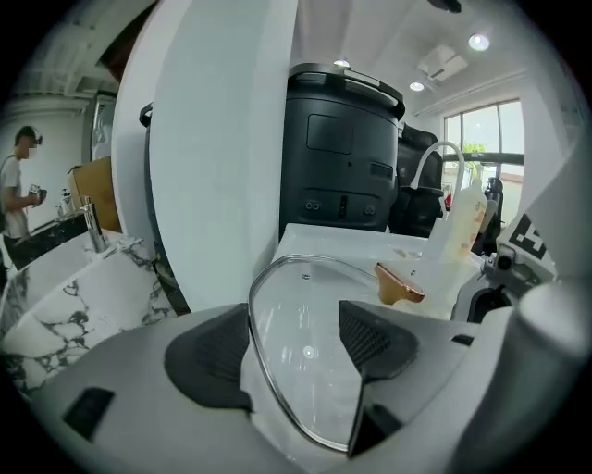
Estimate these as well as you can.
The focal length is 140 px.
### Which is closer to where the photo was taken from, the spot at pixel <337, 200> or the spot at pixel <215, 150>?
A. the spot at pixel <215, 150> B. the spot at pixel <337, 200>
A

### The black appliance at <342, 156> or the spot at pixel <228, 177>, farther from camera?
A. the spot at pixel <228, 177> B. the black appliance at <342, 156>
B

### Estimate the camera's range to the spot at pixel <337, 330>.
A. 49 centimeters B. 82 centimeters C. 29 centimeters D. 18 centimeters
D

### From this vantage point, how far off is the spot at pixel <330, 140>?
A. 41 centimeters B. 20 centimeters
A

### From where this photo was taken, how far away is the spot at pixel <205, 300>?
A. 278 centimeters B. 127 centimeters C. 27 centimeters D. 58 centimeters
C

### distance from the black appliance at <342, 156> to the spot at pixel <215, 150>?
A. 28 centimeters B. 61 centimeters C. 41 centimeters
C

